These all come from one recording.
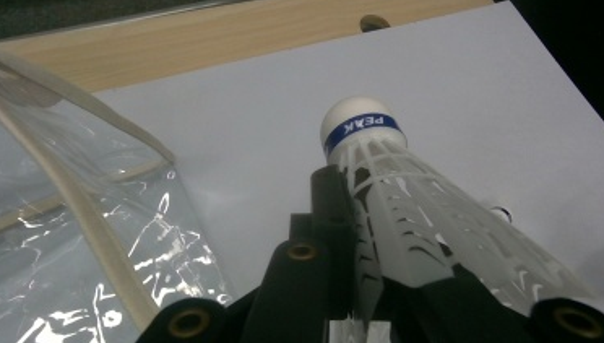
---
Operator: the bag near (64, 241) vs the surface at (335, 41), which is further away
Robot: The surface at (335, 41)
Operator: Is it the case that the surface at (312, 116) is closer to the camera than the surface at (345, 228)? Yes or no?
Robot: No
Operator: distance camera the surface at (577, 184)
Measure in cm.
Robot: About 44.8 cm
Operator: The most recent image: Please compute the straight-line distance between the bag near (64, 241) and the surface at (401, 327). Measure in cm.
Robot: About 32.1 cm
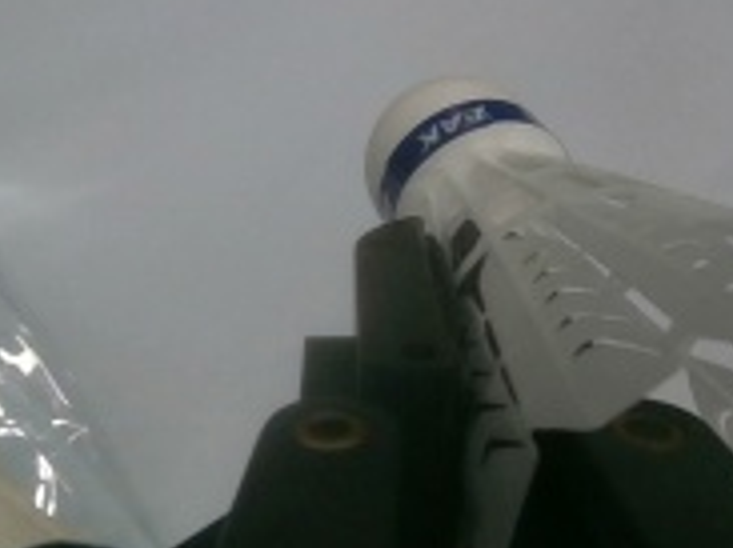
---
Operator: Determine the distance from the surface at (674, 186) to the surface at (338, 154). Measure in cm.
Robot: About 18.4 cm
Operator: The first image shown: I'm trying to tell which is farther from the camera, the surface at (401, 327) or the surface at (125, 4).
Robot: The surface at (125, 4)
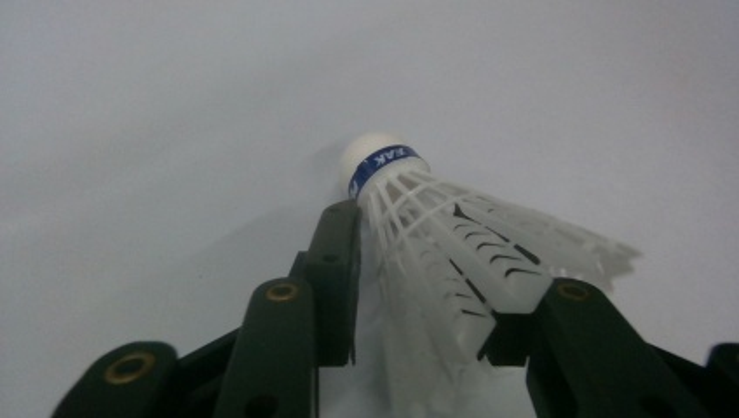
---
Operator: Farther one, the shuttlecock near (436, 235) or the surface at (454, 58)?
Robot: The surface at (454, 58)
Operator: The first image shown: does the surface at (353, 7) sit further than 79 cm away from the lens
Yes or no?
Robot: No
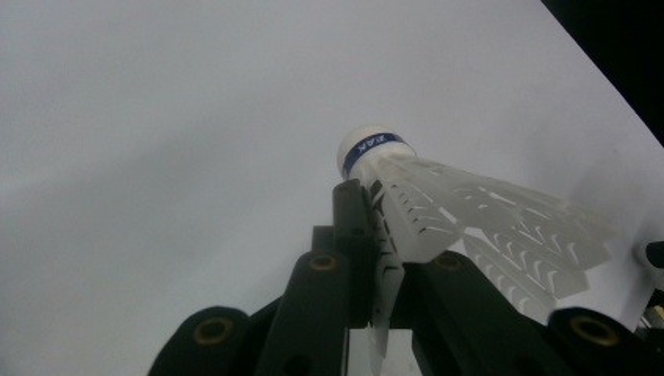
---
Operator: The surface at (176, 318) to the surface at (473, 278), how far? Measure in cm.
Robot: About 16.4 cm
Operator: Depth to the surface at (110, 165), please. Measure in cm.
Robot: About 19.1 cm
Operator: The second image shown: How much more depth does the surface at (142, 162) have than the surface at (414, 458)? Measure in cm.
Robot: About 27.2 cm
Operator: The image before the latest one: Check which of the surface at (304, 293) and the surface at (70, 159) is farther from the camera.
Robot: The surface at (70, 159)
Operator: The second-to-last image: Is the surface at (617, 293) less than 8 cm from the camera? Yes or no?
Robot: No
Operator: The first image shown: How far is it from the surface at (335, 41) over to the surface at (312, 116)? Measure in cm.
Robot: About 12.0 cm
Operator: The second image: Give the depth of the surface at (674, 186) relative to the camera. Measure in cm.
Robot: About 45.1 cm
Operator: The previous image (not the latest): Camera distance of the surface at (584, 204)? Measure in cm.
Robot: About 14.3 cm
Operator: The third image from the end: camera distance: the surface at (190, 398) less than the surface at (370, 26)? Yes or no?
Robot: Yes
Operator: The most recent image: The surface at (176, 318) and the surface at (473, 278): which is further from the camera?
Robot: The surface at (176, 318)
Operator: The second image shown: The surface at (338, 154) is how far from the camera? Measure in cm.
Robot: About 38.7 cm
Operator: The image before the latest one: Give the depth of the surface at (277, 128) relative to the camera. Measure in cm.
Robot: About 13.9 cm
